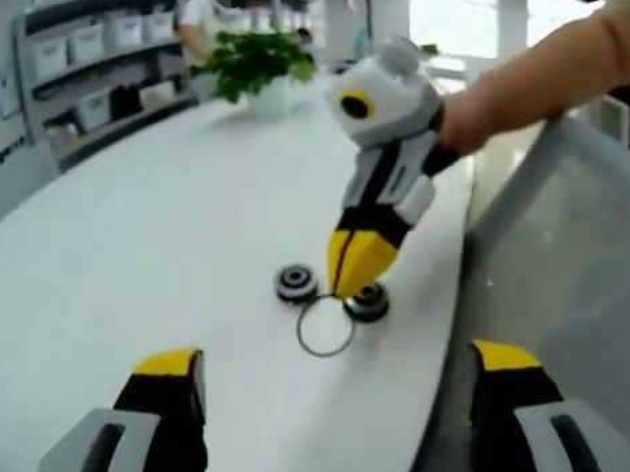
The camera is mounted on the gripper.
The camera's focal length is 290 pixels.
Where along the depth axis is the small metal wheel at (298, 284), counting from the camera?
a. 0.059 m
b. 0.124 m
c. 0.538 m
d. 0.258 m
d
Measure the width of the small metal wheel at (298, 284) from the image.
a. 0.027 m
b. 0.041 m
b
